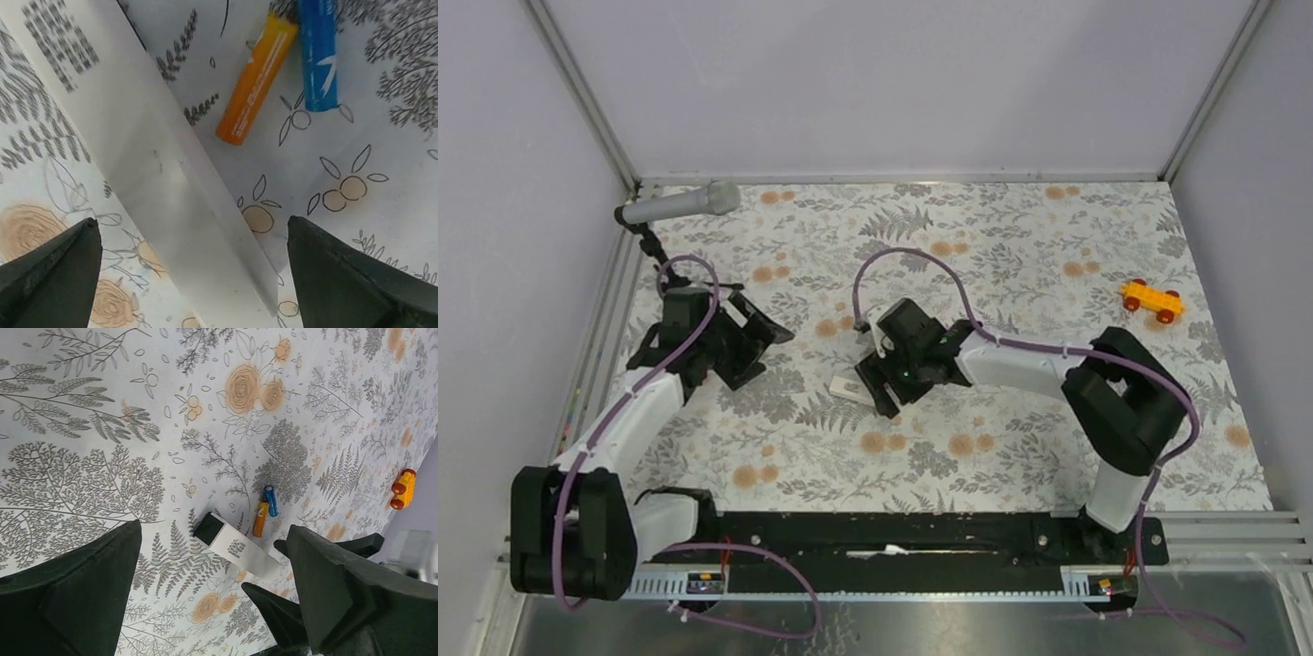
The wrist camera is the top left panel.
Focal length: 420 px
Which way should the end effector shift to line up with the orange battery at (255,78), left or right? right
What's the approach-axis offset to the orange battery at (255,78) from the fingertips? approximately 2.7cm
